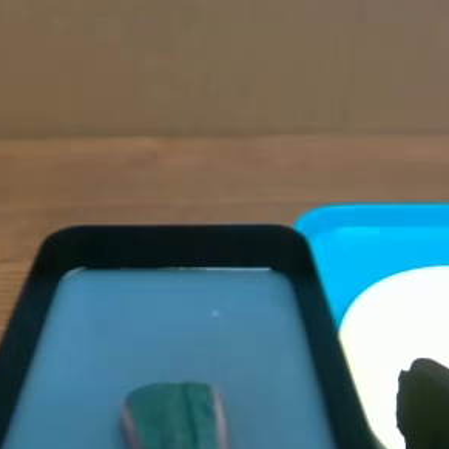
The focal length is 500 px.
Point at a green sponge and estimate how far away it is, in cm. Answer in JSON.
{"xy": [173, 411], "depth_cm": 24.4}
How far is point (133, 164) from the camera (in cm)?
55.5
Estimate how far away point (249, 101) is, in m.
0.601
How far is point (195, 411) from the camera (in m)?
0.244
